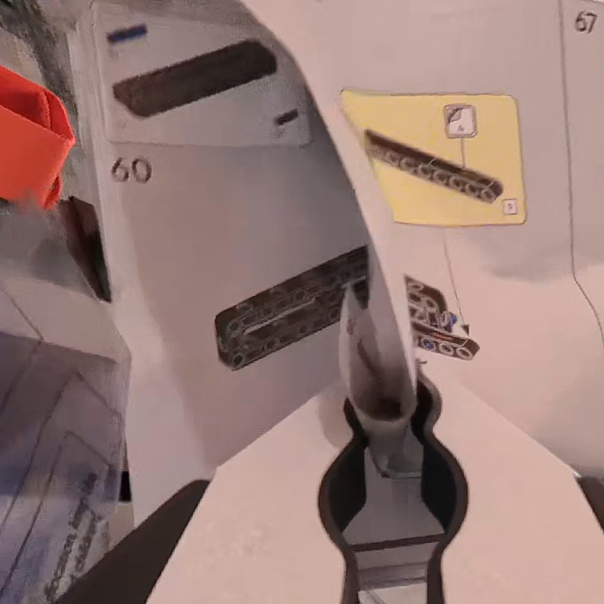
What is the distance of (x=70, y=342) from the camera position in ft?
0.452

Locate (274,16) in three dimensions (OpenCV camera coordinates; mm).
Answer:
(-4, -61, 151)

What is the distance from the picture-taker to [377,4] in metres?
0.180

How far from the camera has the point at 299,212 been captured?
0.167 meters

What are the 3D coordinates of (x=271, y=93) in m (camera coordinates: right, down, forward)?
(-0.006, -0.052, 0.173)

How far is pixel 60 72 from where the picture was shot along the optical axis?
3321 millimetres

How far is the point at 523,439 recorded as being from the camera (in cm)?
9.6

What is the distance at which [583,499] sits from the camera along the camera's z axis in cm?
8.0

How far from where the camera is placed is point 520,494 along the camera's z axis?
8.2 centimetres

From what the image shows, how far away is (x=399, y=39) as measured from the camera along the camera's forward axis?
17.9 cm

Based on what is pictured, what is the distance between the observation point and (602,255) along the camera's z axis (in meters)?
0.175

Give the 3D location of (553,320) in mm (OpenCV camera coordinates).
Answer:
(75, 6, 165)
